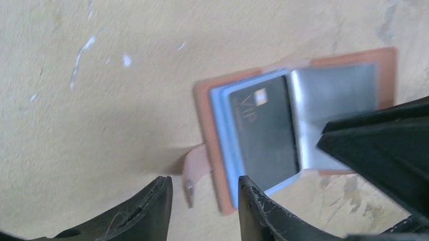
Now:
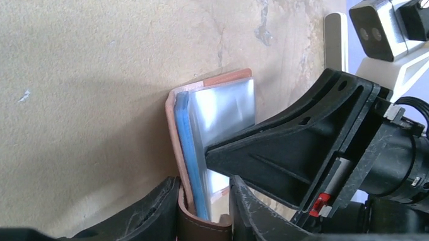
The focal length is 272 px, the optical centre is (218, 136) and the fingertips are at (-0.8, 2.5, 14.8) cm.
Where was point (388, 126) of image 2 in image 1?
out of view
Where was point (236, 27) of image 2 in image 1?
[357, 21]
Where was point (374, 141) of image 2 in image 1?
out of view
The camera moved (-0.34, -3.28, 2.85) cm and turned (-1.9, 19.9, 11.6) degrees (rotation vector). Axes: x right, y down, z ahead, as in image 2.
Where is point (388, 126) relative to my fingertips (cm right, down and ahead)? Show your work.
Same point in image 1: out of view, so can't triangulate
Depth by eye ≈ 16.7 cm
Right of the camera ≈ 10.6 cm
Down from the camera ≈ -0.6 cm
Offset = (right, down, depth) - fingertips = (10.6, -0.6, 16.7) - (-0.8, 2.5, 14.8) = (11.4, -3.1, 1.9) cm
Would the fingertips close on that exact spot? no
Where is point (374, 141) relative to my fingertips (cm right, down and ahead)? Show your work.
Same point in image 1: out of view, so can't triangulate
Depth by eye ≈ 17.0 cm
Right of the camera = (x - centre x) × depth / focal length = (374 - 218) × 17.0 / 272 = 9.8 cm
Down from the camera = (y - centre y) × depth / focal length = (141 - 136) × 17.0 / 272 = 0.3 cm
Offset = (right, down, depth) - fingertips = (9.8, 0.3, 17.0) - (-0.8, 2.5, 14.8) = (10.6, -2.2, 2.2) cm
Would the fingertips close on that exact spot? no
